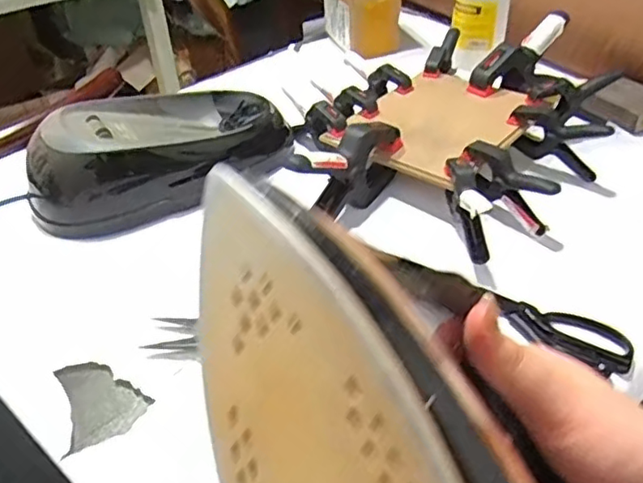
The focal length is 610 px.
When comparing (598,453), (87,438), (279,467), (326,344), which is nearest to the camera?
(326,344)

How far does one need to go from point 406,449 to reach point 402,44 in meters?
0.903

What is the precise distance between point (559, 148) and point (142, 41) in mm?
1633

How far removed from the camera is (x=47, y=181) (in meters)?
0.639

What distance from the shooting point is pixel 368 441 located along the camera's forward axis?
0.179 m

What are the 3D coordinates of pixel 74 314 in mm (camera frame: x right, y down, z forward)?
(-229, 68, 562)

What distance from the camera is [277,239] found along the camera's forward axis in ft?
0.627

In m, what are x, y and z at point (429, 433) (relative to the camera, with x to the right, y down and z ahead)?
(0.030, 0.053, 0.168)

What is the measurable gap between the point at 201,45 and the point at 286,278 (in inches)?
80.64

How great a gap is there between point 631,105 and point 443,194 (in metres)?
0.298

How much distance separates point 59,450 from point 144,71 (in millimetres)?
1805

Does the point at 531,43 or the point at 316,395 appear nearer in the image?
the point at 316,395

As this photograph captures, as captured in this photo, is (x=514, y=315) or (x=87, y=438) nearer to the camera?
(x=87, y=438)

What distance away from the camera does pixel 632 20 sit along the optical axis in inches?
32.44

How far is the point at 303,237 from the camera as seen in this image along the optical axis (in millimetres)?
188

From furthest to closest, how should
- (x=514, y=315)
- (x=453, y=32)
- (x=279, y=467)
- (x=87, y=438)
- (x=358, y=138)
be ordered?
(x=453, y=32)
(x=358, y=138)
(x=514, y=315)
(x=87, y=438)
(x=279, y=467)

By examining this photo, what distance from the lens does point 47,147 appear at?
62.7 centimetres

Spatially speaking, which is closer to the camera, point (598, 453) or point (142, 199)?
point (598, 453)

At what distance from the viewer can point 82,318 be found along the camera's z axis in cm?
55.9

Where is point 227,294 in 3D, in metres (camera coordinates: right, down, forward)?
(-0.032, 0.018, 0.209)

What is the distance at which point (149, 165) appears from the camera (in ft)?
2.331

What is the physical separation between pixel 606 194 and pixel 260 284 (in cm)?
57.6

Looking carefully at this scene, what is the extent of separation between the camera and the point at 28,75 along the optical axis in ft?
7.285
